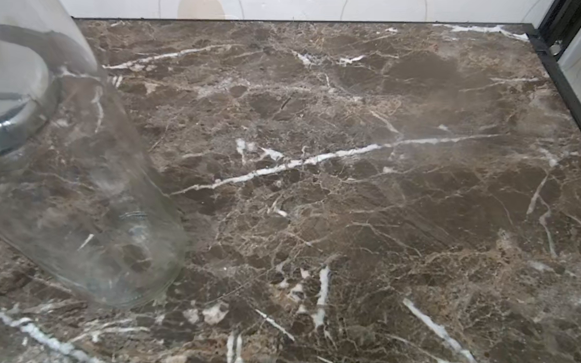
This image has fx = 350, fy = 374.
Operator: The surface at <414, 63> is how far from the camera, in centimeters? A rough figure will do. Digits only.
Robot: 36
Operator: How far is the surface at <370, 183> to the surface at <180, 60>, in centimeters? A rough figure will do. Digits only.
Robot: 23
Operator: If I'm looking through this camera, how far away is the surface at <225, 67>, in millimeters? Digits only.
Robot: 360
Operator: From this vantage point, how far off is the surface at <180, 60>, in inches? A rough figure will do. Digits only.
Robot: 14
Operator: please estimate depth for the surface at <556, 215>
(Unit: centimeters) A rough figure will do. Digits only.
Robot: 26
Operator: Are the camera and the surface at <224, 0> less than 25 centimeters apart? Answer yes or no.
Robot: no
